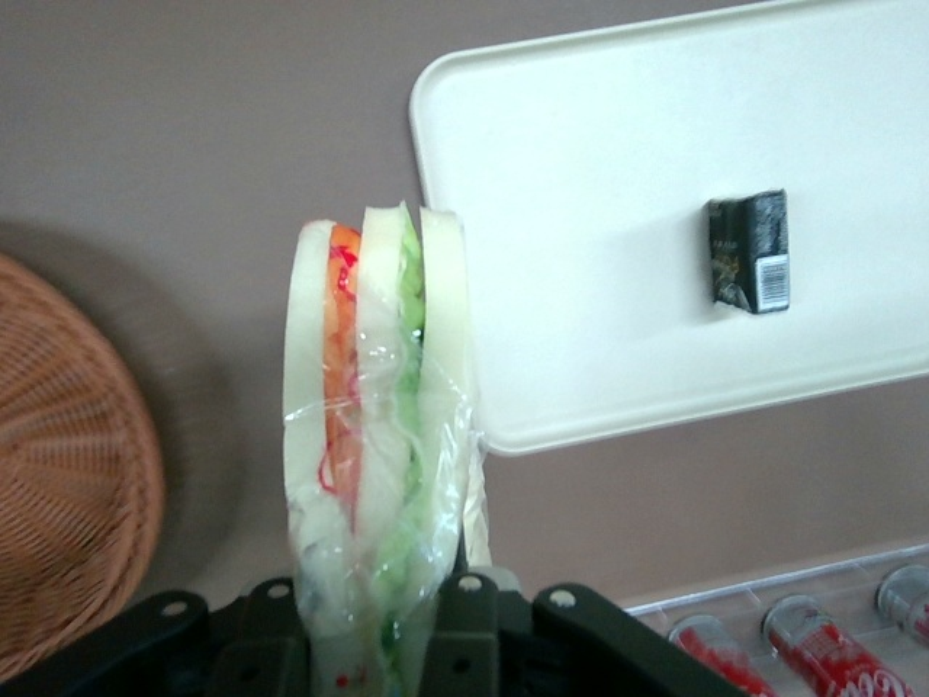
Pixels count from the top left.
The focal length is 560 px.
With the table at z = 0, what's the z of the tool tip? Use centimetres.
The drop is 24.0 cm.

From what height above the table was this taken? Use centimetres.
The camera is at 39.1 cm.

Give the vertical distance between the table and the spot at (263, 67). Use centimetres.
Its height is 0.0 cm.

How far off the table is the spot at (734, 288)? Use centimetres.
It's 3.1 cm up.

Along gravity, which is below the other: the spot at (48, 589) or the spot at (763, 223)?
The spot at (48, 589) is lower.

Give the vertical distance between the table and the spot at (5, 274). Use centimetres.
Its height is 5.5 cm.

